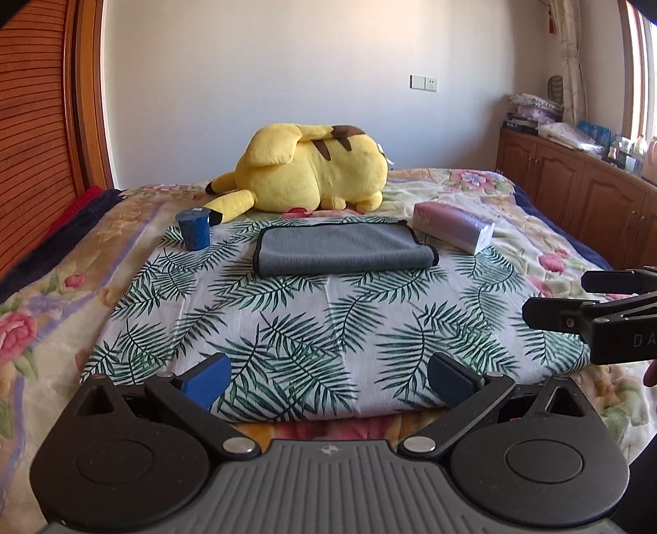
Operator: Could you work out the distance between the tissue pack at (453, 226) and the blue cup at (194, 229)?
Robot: 48.5 cm.
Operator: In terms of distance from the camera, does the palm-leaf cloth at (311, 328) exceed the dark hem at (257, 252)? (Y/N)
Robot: N.
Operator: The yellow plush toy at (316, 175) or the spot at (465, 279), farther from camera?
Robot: The yellow plush toy at (316, 175).
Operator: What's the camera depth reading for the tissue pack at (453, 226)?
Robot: 55.0 cm.
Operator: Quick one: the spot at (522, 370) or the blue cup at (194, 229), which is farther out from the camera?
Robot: The blue cup at (194, 229).
